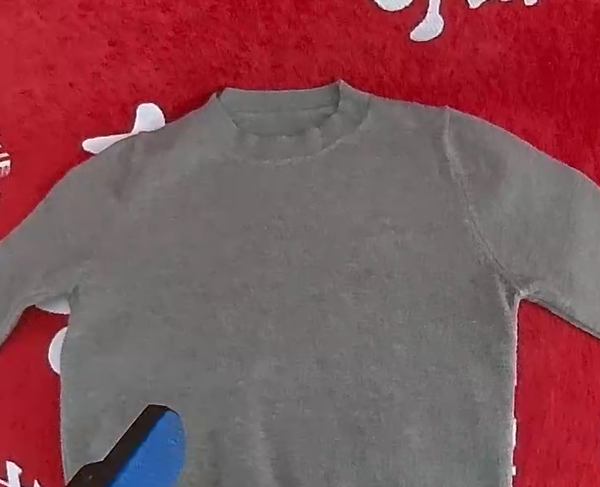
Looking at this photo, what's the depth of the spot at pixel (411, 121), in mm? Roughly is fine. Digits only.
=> 502
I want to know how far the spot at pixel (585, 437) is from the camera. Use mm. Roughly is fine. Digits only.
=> 366
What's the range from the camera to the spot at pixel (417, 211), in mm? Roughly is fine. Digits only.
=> 466
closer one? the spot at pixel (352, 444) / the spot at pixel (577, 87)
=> spot at pixel (352, 444)
